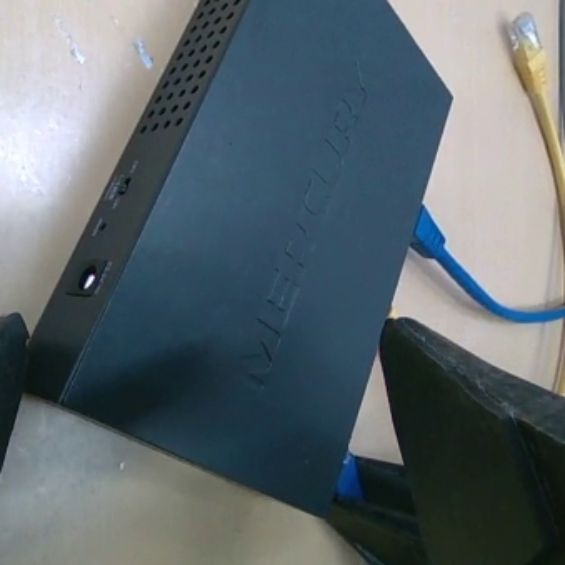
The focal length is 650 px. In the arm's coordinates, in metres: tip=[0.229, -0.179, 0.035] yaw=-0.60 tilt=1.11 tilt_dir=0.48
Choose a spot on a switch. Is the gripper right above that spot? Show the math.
Switch: at (259, 217)
Spot straight below the gripper: (188, 328)
Error right in the picture: about 0.022 m
Error up in the picture: about 0.027 m
Picture right, in the arm's axes = (cos(yaw), sin(yaw)) = (cos(-0.60), sin(-0.60)) = (0.825, -0.565)
Picture up, in the arm's axes = (-sin(yaw), cos(yaw)) = (0.565, 0.825)
Move = error right * picture right + error up * picture up = 0.022 * (0.825, -0.565) + 0.027 * (0.565, 0.825) = (0.033, 0.010) m
New position = tip + move = (0.229, -0.179) + (0.033, 0.010) = (0.262, -0.169) m
Length of the move = sqrt(0.033^2 + 0.010^2) = 0.034 m
Lined up (within 0.02 m)? 0.034 >= 0.02, so no
